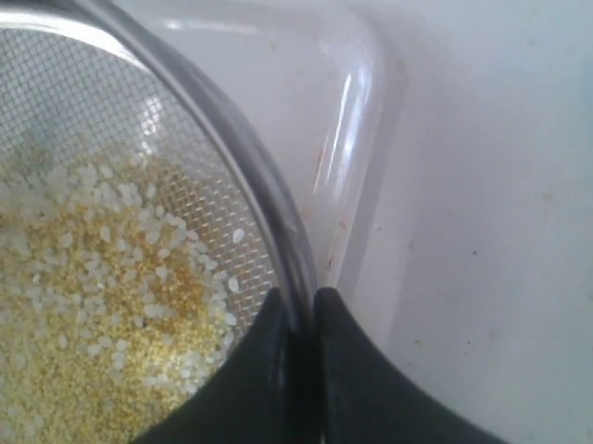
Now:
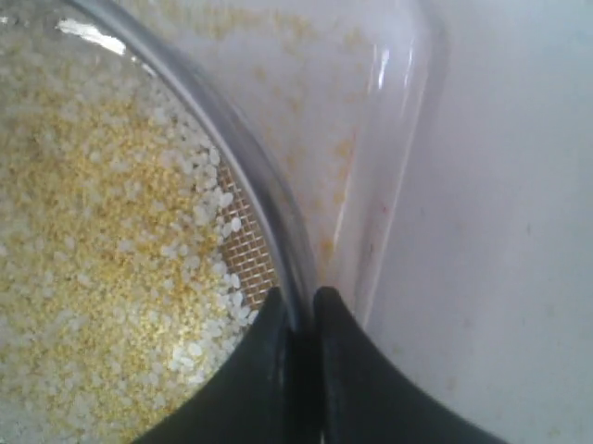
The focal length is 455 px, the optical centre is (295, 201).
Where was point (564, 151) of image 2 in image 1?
[493, 192]
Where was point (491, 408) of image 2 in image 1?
hidden
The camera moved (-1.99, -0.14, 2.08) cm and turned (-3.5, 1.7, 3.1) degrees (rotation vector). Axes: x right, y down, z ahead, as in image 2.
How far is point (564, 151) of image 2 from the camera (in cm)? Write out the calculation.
Match in image 1: (493, 192)
Lens distortion: small
Without the rotation = (493, 192) rotated by (3.5, -1.7, -3.1) degrees = (476, 154)
Shift in x = 476 - 564 = -88 px
Pixels from centre = 476 - 295 = 181 px
Depth = (focal length · move right - pixels from centre · move ahead) / shift = (455 · (-1.99) - 181 · 2.08) / (-88) = (-905.45 - 376.48) / (-88) = -1281.93 / (-88) = 14.6 cm
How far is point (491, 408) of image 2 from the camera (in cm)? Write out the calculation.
Match in image 1: hidden, so can't triangulate
Depth ≈ 17.0 cm
